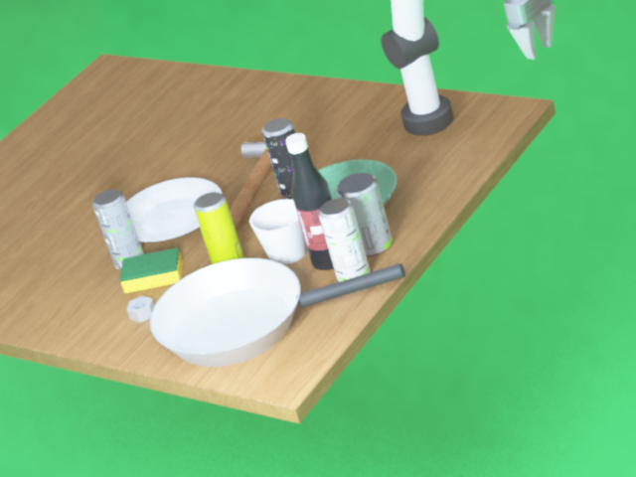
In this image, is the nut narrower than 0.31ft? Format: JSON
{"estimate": true}
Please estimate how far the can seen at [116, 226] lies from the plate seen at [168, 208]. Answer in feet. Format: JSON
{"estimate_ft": 0.6}
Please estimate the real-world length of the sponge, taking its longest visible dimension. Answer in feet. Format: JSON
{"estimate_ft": 0.3}
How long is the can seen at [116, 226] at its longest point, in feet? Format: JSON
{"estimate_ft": 0.4}
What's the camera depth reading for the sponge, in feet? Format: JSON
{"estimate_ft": 9.8}
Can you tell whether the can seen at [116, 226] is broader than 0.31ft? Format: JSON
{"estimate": false}
